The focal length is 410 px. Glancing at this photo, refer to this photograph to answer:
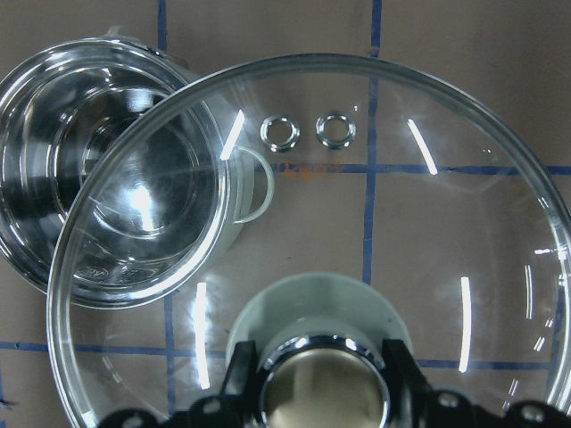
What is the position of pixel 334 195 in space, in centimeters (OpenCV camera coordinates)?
(5.1, -1.8, 48.3)

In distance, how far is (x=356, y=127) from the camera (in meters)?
0.452

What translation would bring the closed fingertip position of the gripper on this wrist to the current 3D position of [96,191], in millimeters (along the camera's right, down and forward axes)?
(-99, -69, 27)

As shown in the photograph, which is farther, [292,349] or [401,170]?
[401,170]

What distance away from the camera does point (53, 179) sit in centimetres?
43.9

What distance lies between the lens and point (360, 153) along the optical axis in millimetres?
474

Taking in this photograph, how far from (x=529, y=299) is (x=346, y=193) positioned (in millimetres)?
249

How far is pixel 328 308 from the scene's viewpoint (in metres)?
0.148

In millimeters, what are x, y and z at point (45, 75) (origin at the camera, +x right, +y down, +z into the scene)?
(-219, -122, 367)

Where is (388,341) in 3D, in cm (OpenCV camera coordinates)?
(3.5, 4.7, 14.9)

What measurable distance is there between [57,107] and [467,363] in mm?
539

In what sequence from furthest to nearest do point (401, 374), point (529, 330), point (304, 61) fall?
1. point (529, 330)
2. point (304, 61)
3. point (401, 374)

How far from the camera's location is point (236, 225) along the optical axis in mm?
427

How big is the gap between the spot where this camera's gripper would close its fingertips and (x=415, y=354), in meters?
0.389

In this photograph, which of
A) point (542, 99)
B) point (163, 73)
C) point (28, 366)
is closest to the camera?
point (163, 73)

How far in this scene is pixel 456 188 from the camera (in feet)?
1.547

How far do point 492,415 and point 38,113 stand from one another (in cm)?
43.8

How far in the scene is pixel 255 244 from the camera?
497mm

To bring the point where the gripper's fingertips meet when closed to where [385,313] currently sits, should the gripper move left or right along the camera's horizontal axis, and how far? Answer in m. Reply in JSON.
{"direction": "right", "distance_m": 0.024}

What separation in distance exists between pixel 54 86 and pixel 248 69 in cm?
29.0

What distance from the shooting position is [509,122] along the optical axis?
0.458 metres

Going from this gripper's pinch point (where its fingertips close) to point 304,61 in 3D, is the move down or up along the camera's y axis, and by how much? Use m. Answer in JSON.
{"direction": "up", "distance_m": 0.126}

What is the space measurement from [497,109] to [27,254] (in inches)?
20.02

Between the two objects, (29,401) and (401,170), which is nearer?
(401,170)

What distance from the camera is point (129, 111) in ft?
1.438

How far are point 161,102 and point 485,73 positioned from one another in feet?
1.306

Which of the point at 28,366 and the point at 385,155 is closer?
the point at 385,155
